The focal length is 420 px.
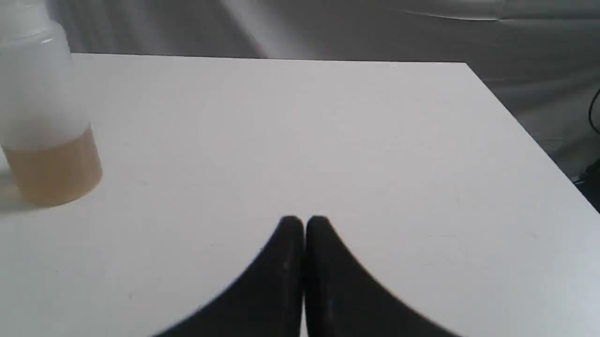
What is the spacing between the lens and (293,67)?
2.194 ft

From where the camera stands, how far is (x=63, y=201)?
373 mm

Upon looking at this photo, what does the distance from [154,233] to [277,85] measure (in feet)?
1.050

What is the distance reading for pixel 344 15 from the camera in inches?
35.23

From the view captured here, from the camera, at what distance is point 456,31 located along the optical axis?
3.002 feet

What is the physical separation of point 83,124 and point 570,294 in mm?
430

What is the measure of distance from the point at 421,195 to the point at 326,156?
0.361 feet

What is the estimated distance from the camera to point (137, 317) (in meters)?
0.286

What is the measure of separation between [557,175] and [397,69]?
0.309 meters

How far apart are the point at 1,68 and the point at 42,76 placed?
2.6 centimetres

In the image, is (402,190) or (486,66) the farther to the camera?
(486,66)

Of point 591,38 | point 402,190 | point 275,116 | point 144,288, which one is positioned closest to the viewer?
point 144,288

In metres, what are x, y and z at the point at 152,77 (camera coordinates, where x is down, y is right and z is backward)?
(-0.114, -0.208, -0.591)

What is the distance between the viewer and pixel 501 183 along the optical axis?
45.5cm

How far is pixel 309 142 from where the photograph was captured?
487 mm

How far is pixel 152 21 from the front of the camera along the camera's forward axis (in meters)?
0.889

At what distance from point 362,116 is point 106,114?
0.316 metres

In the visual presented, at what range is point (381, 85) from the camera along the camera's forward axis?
0.641 metres

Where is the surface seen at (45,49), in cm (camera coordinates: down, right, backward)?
(-8.2, -19.2, -31.7)

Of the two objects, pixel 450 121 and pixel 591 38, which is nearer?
pixel 450 121

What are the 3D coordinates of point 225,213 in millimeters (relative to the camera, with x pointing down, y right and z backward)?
(49, -67, -377)

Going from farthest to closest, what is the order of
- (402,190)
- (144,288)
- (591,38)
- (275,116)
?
(591,38)
(275,116)
(402,190)
(144,288)

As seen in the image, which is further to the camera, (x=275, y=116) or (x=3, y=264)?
(x=275, y=116)
